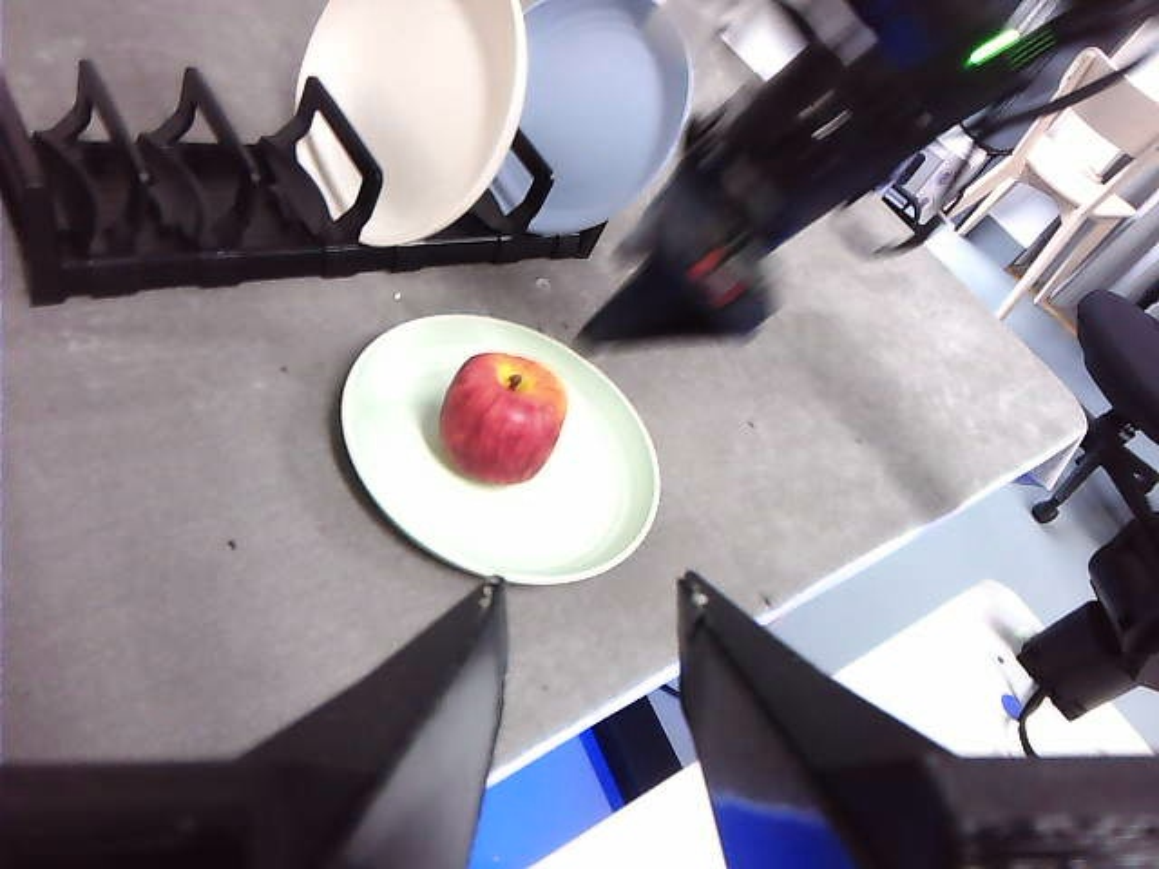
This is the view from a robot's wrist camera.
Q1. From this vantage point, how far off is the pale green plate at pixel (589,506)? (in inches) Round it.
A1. The camera is 20 inches from the pale green plate at pixel (589,506).

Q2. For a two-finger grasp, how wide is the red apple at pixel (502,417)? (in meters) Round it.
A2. About 0.07 meters.

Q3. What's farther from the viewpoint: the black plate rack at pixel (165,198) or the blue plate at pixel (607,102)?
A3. That would be the blue plate.

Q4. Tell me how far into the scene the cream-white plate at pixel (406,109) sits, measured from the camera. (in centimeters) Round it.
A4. 55 centimeters, roughly.

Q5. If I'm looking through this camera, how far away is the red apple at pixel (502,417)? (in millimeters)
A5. I'd estimate 441 millimeters.

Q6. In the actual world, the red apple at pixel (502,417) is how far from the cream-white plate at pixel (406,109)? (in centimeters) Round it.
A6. Best guess: 25 centimeters.

